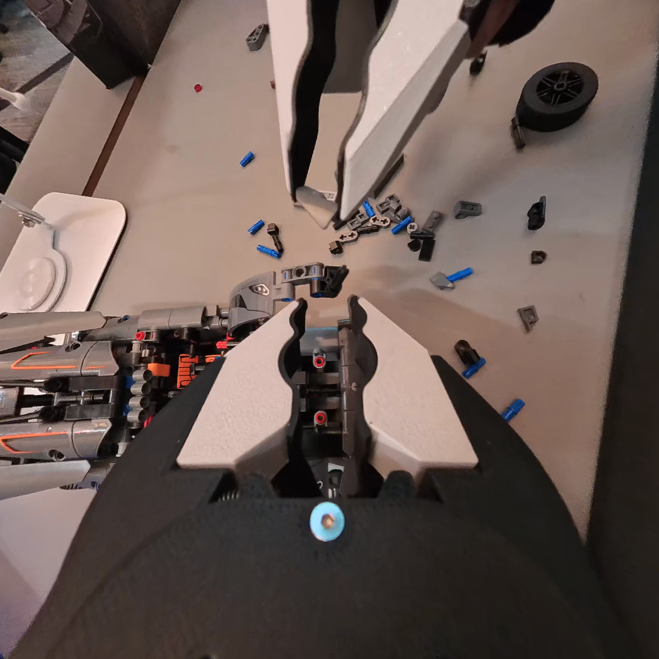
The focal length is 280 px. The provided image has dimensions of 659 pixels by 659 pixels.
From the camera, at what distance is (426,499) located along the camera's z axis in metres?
0.062

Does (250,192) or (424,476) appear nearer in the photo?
(424,476)

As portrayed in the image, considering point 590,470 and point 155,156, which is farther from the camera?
point 155,156

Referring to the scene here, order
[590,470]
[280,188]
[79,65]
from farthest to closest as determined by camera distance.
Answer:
[79,65]
[280,188]
[590,470]

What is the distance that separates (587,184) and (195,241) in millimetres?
310

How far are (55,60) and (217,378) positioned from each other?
10.993ft

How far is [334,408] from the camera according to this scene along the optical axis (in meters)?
0.160

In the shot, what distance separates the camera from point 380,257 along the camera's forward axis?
210 millimetres

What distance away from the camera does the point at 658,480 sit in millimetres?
128

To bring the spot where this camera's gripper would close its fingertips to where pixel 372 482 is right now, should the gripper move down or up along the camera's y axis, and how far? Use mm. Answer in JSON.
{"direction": "down", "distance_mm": 99}

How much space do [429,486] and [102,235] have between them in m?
0.382

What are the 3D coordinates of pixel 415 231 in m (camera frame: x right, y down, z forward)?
(0.063, -0.073, 0.204)

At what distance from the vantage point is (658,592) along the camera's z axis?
0.392ft

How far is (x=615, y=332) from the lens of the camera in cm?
16.0

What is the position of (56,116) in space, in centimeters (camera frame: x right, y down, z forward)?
(-38.5, -30.0, 38.9)

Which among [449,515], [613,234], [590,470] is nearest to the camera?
[449,515]

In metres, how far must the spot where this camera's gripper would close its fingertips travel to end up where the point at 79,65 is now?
0.574

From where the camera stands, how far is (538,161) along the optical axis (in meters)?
0.193

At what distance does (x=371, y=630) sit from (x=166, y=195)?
1.175ft

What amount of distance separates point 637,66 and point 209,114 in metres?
0.363

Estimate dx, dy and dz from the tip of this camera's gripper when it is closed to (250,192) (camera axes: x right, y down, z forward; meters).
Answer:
(-0.075, -0.113, 0.108)

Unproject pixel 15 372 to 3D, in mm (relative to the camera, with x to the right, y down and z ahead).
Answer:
(-188, 26, 165)

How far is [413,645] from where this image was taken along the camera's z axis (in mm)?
37

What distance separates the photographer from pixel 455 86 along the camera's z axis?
224 mm

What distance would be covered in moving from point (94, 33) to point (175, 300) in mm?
335

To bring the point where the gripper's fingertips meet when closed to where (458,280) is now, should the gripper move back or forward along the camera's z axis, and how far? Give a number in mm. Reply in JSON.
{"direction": "forward", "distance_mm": 39}

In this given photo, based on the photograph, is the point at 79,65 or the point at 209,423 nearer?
the point at 209,423
